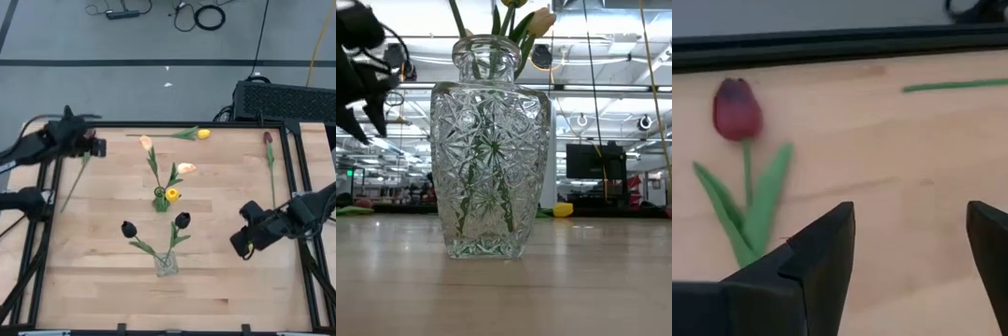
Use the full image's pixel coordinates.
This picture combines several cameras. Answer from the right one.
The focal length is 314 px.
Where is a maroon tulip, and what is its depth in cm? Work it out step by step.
Pixel: (737, 110)
Edges: (738, 78), (738, 140)
Apparent size = 140 - 78 = 62 px
True size ~ 4.7 cm
Depth = focal length * true size / apparent size = 314 * 4.7 / 62 = 23.8 cm
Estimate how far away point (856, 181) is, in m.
0.259
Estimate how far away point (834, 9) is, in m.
0.293
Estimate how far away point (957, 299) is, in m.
0.251
